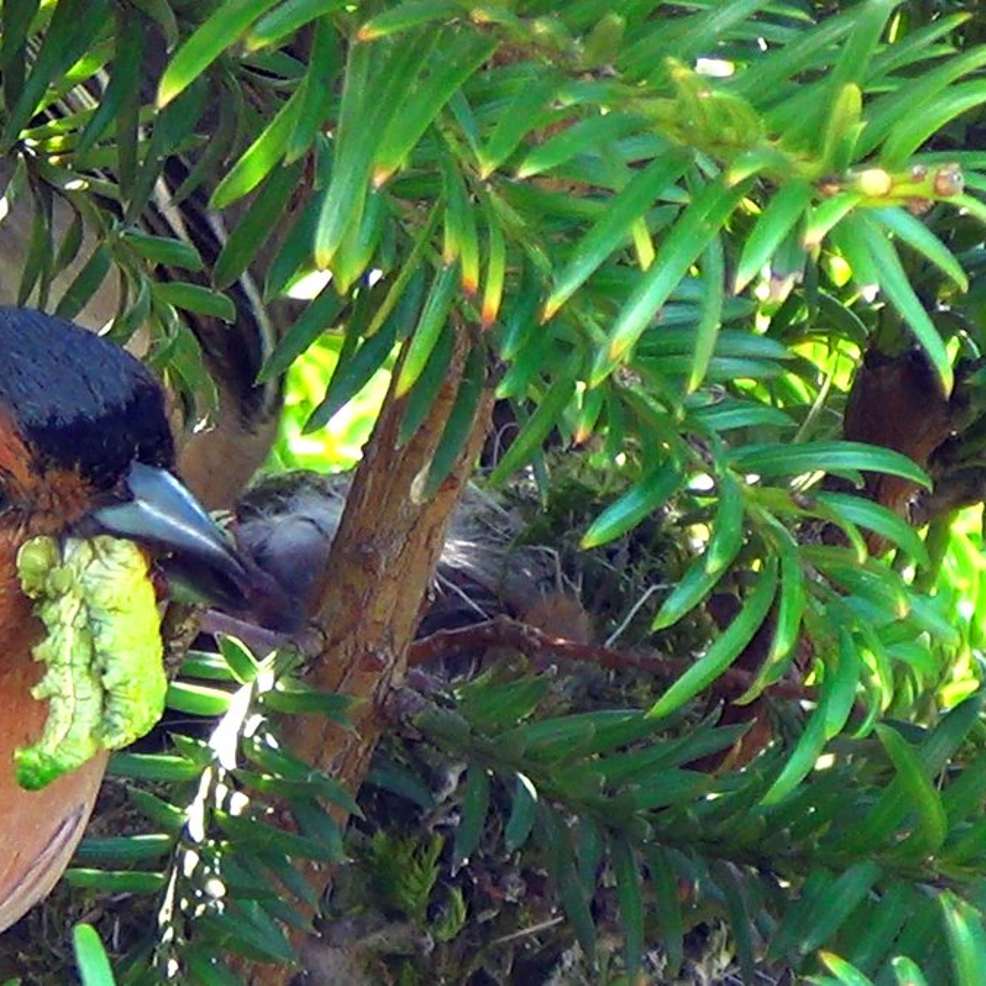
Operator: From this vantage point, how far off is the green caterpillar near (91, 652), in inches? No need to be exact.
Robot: About 11 in
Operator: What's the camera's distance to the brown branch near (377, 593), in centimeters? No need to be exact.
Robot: About 30 cm
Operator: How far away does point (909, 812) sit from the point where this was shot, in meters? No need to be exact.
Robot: About 0.26 m
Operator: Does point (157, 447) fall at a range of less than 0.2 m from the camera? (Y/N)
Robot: N
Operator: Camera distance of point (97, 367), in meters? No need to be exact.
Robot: About 0.29 m
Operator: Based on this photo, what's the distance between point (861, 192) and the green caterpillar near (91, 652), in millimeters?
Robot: About 94 mm
